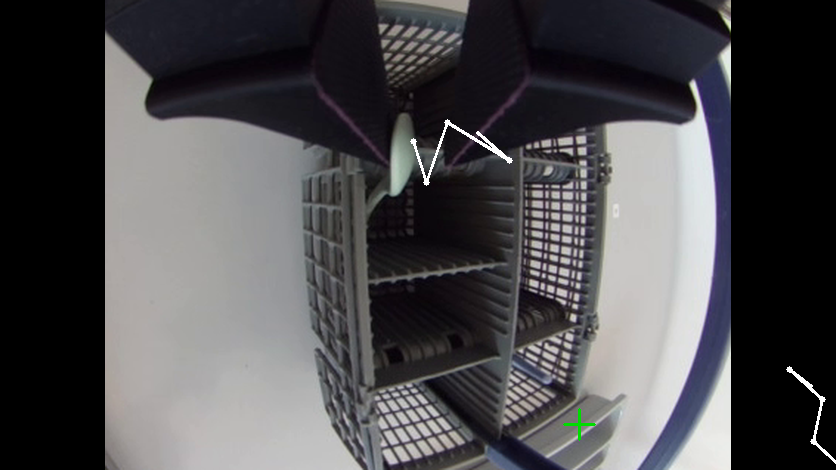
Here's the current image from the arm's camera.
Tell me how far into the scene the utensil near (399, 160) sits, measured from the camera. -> Approximately 10 centimeters.
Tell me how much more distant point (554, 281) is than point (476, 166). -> Approximately 5 centimeters.
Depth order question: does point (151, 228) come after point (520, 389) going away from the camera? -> Nope.
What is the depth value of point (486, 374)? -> Approximately 17 centimeters.
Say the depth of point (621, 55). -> Approximately 4 centimeters.
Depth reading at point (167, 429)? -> Approximately 18 centimeters.
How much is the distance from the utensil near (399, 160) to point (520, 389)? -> Approximately 19 centimeters.
